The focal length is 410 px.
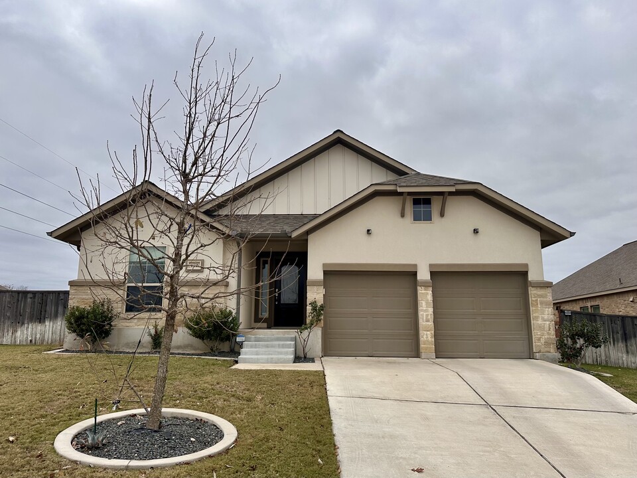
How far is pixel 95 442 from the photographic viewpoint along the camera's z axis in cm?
435

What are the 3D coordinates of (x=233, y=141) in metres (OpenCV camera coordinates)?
(-1.08, -1.24, 5.17)

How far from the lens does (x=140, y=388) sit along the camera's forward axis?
7078mm

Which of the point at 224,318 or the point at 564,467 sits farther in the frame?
the point at 224,318

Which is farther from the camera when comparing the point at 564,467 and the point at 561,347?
the point at 561,347

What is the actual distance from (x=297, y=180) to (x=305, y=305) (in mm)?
4402

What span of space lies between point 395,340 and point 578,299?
52.9ft

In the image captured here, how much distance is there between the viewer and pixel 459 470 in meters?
4.49

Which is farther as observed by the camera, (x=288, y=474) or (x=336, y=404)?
(x=336, y=404)

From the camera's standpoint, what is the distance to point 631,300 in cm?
1792

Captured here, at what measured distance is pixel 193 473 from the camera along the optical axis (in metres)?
3.91

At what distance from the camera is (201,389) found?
23.4 feet

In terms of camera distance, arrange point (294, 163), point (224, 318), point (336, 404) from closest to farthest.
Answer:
point (336, 404) < point (224, 318) < point (294, 163)

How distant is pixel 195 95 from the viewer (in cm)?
511

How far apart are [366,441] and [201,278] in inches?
307

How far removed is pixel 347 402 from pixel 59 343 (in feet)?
36.2

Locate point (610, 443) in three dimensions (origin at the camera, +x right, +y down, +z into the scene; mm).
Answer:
(3893, 2726, 5434)

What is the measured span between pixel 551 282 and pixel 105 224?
36.5 feet

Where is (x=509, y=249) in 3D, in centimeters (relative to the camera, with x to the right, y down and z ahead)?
(539, 31, 1149)

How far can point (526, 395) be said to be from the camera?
24.7 ft

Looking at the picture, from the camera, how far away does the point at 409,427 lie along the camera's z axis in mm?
5781

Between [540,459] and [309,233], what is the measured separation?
26.2 ft

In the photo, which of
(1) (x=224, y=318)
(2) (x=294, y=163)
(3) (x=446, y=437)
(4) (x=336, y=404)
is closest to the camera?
(3) (x=446, y=437)
